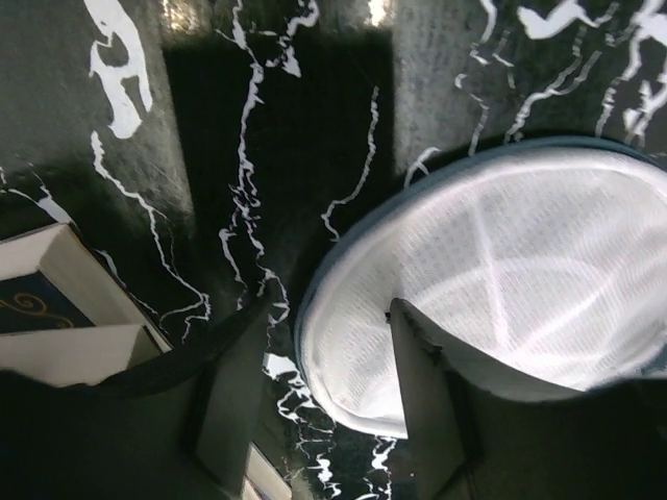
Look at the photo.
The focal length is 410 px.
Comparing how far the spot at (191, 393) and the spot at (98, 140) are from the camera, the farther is the spot at (98, 140).
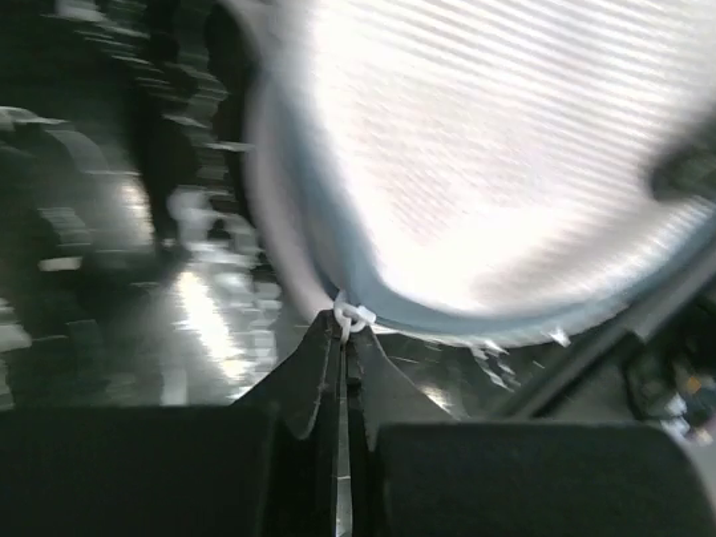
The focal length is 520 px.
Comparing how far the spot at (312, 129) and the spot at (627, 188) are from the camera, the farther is the spot at (627, 188).
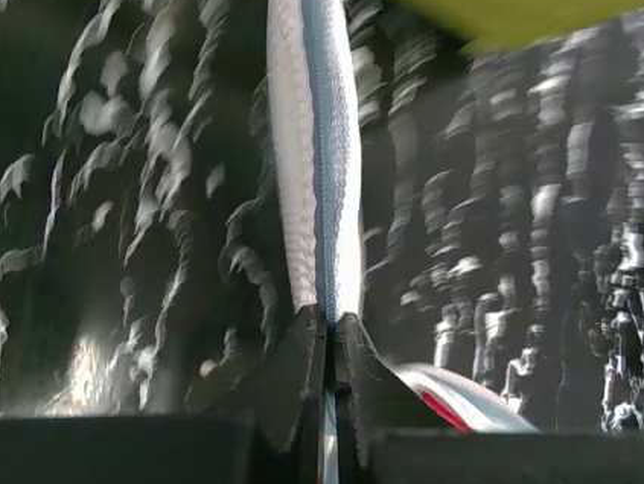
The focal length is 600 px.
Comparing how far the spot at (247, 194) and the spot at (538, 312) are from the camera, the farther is the spot at (538, 312).
